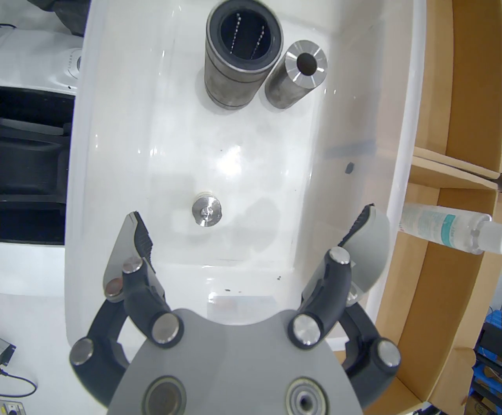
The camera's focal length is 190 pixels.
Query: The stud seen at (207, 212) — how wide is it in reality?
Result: About 2.4 cm.
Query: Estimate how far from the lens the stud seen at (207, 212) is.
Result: About 15.0 cm.
